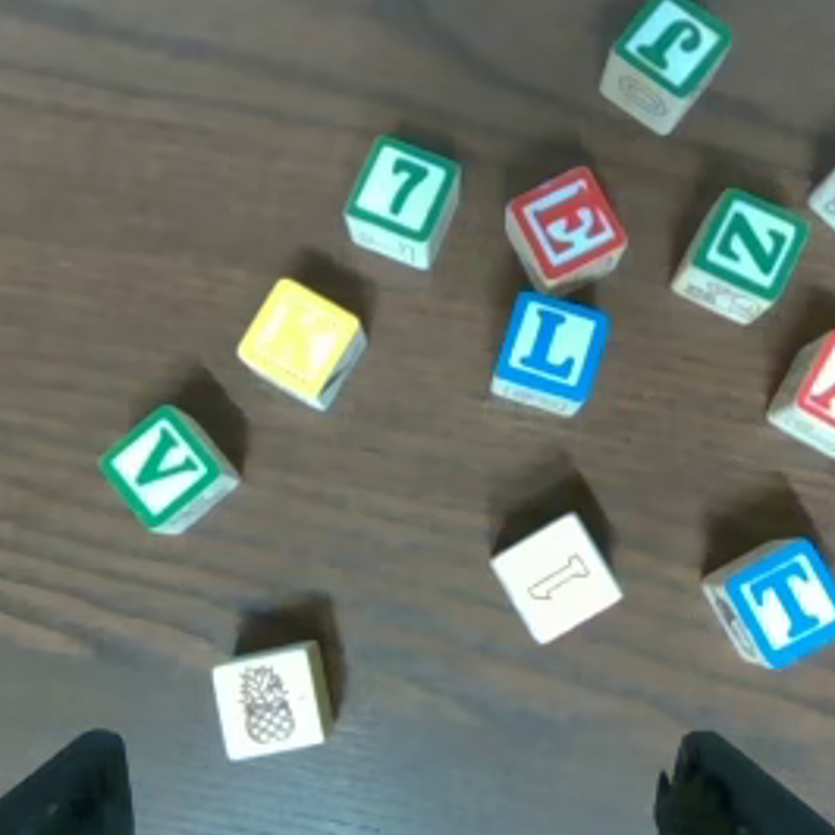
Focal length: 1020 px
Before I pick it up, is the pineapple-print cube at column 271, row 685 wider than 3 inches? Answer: no
